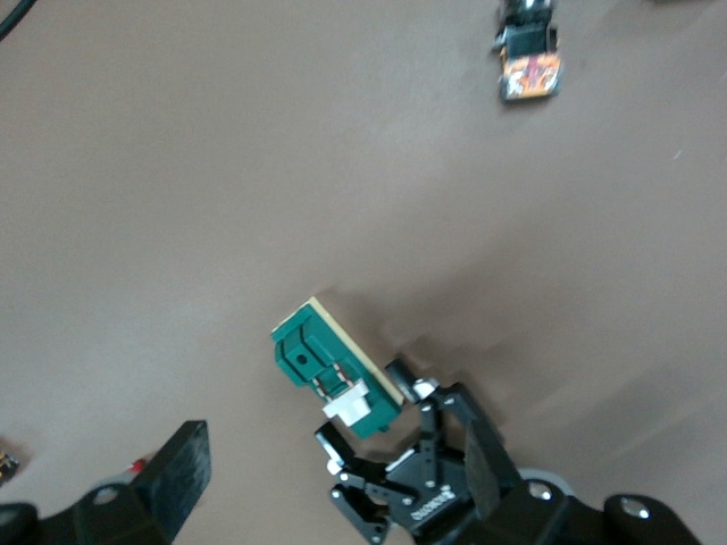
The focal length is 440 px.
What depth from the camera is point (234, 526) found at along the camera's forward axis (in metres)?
0.455

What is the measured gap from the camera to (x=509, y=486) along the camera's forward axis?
112 mm

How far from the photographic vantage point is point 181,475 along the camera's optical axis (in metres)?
0.128

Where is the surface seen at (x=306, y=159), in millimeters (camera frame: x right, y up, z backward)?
(-47, 90, -345)

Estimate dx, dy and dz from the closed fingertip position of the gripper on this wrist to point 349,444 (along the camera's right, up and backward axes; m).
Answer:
(-0.004, -0.087, -0.215)

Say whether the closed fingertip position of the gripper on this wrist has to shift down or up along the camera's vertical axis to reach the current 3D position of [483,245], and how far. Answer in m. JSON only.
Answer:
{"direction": "up", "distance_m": 0.082}

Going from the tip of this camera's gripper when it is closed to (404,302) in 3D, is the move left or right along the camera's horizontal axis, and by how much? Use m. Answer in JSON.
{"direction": "right", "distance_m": 0.042}

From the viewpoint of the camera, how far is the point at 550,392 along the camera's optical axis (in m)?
0.360

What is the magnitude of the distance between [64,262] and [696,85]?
0.527 metres

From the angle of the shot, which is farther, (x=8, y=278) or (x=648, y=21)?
(x=8, y=278)

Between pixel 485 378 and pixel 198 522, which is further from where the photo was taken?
pixel 198 522

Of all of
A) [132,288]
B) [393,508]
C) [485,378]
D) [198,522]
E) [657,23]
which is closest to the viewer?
[657,23]

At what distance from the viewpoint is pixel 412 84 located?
0.319m

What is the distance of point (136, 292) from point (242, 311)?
0.336ft

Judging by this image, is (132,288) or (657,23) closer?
(657,23)

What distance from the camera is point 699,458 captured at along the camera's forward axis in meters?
0.354

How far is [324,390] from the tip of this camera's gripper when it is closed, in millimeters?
192

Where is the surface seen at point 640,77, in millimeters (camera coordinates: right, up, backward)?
(185, 133, -294)

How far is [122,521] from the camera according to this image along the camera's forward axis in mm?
95

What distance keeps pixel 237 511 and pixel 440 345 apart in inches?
11.03

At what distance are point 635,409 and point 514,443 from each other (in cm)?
10.1

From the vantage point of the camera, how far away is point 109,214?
38.4 centimetres

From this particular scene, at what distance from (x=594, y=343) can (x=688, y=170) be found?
0.461 feet

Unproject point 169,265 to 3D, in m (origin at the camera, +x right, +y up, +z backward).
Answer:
(-0.173, 0.008, -0.386)

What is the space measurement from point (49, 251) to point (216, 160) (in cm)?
19.2

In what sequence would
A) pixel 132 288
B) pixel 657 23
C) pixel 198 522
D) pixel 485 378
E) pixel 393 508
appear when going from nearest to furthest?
pixel 657 23 < pixel 393 508 < pixel 485 378 < pixel 132 288 < pixel 198 522

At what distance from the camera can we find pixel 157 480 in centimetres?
11.4
